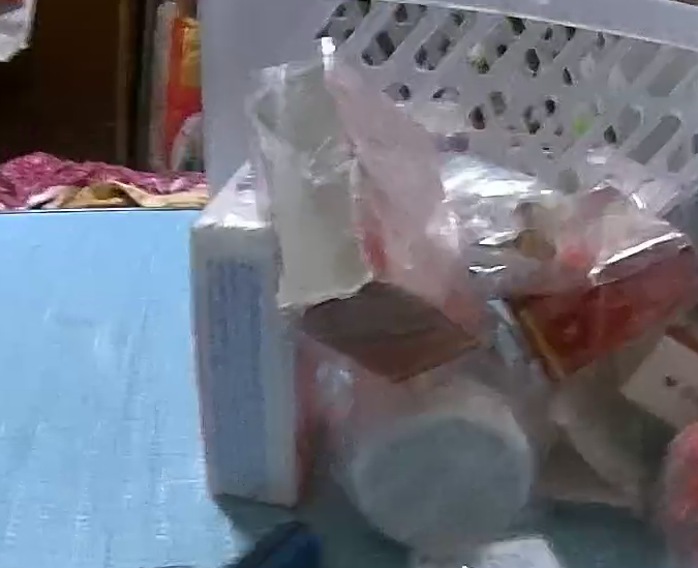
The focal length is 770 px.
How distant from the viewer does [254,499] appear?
0.189 metres

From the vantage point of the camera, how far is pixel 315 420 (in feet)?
0.603

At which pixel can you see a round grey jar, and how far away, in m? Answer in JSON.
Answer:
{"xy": [442, 471], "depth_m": 0.162}

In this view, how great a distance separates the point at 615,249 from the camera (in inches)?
7.17

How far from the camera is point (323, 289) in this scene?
134 mm

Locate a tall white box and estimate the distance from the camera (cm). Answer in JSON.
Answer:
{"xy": [245, 369], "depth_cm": 17.4}

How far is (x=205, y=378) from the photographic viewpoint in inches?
7.03

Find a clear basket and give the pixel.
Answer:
(520, 36)

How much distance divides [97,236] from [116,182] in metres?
0.870

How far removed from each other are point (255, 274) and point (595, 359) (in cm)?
8.9

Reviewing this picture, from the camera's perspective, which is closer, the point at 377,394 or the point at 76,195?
the point at 377,394

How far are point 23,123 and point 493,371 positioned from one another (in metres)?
2.348

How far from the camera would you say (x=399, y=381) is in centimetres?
16.2

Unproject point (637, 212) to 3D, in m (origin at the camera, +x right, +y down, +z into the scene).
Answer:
(0.073, -0.019, 0.188)

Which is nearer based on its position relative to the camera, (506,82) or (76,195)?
(506,82)

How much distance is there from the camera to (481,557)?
16.0 centimetres

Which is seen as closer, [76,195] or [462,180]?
[462,180]

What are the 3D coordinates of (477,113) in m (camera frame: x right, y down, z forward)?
(0.040, -0.056, 0.244)

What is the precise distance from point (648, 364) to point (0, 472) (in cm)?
17.8

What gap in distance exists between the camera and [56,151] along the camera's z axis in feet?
7.437
